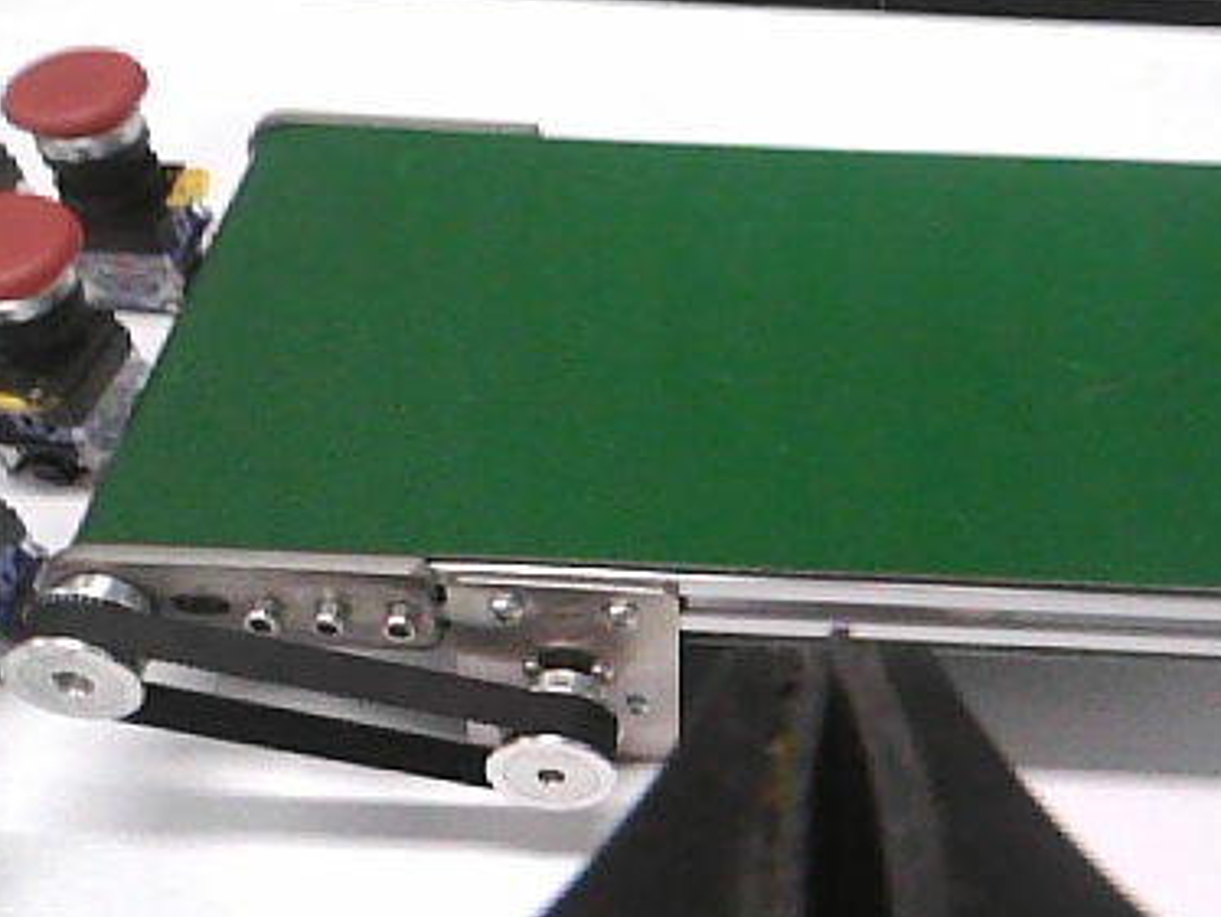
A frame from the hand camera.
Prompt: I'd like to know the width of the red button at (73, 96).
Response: 0.036 meters.

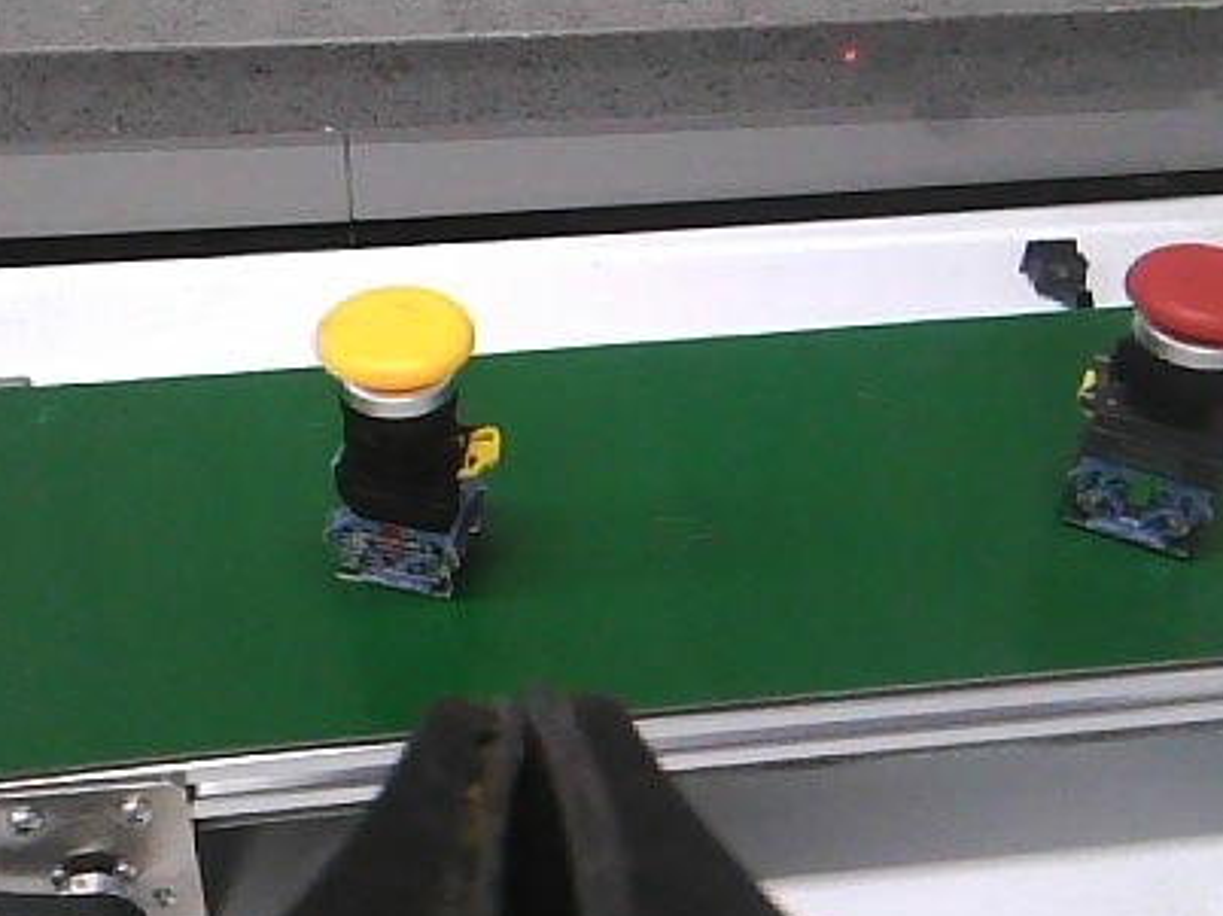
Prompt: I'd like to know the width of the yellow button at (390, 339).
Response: 0.036 meters.

